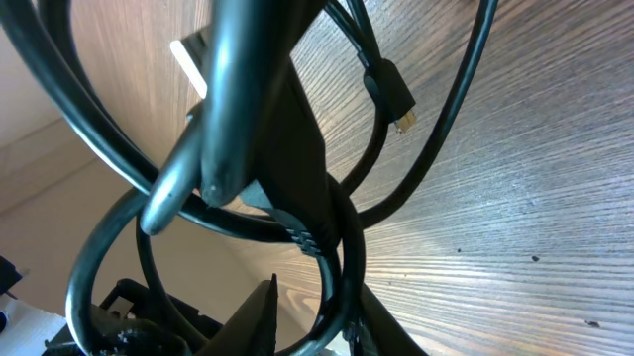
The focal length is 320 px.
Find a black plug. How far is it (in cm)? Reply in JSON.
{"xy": [390, 94], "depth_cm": 11.9}
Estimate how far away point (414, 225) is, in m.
0.241
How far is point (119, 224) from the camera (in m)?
0.073
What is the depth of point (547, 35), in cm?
11.7
